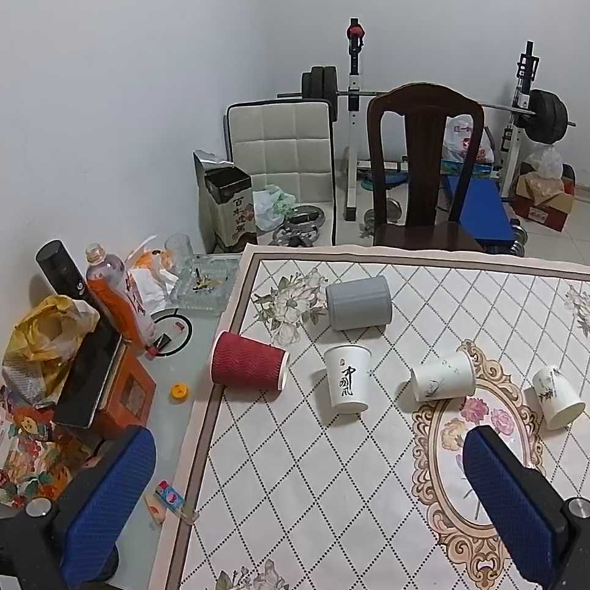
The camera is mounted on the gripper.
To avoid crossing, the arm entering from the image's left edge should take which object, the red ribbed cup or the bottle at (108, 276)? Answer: The bottle
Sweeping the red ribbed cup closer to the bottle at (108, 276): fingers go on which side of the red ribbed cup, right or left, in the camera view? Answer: Right
